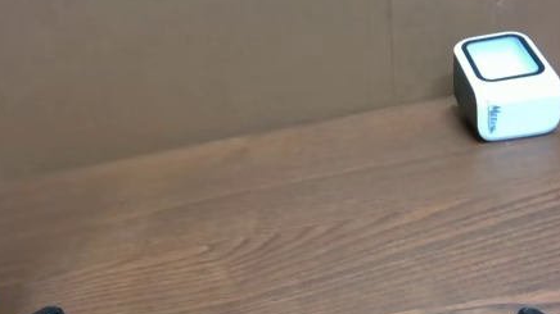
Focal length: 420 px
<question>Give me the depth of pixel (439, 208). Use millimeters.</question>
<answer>388</answer>
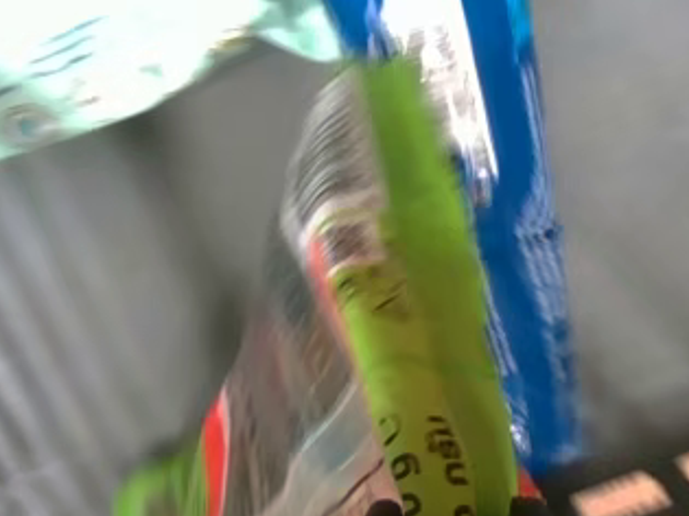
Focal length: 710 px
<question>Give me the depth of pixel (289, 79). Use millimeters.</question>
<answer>213</answer>
